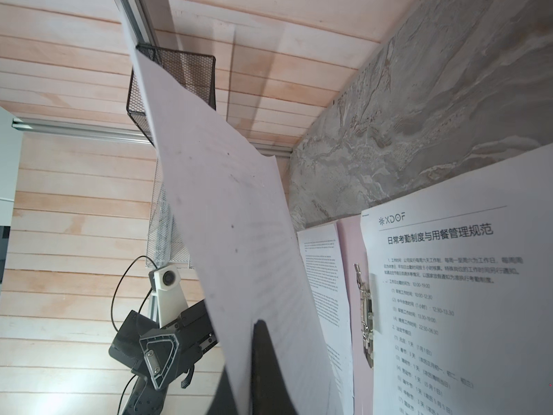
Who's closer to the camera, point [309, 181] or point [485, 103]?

Point [485, 103]

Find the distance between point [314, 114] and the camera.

63.6 centimetres

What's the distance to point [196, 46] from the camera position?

41.9 centimetres

